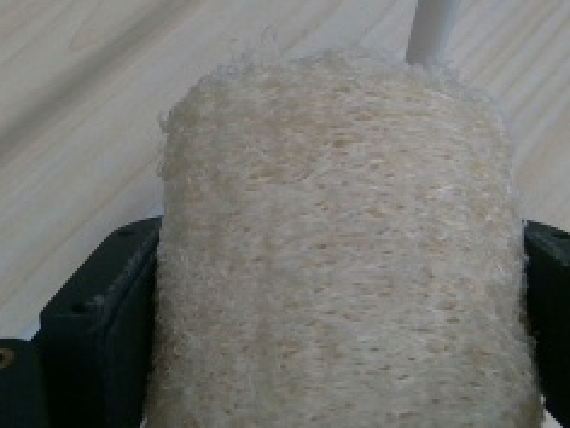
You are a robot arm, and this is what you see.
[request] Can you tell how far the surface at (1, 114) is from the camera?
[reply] 16.3 centimeters
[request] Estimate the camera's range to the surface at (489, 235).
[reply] 6.3 centimeters
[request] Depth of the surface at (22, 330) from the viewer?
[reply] 13.7 centimeters
